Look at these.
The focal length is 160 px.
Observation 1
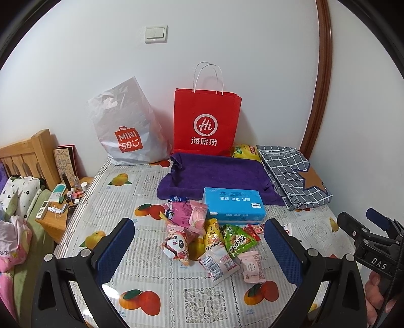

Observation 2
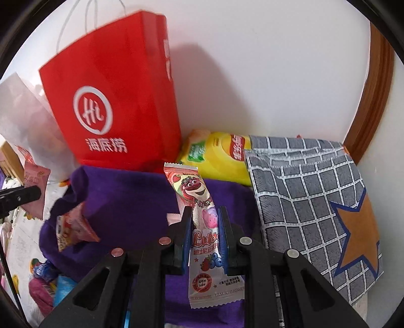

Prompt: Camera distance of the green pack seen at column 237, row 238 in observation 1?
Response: around 30.3 centimeters

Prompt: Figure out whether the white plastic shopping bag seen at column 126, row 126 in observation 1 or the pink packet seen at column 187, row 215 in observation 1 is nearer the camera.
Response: the pink packet

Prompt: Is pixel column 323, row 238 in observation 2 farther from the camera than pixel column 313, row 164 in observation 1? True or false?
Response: false

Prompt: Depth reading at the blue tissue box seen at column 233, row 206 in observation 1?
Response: around 36.1 centimeters

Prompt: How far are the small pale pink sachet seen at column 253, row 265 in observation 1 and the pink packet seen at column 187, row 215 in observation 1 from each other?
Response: around 18.2 centimeters

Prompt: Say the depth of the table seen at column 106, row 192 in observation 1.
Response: around 42.8 centimeters

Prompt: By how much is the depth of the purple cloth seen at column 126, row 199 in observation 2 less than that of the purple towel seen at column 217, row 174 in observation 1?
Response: 31.2 centimeters

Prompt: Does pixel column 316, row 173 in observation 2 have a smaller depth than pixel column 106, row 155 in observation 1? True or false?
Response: true

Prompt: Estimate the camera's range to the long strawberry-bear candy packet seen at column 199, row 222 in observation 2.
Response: around 10.2 centimeters

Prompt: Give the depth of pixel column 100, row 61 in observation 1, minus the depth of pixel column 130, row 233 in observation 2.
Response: 21.9 centimeters

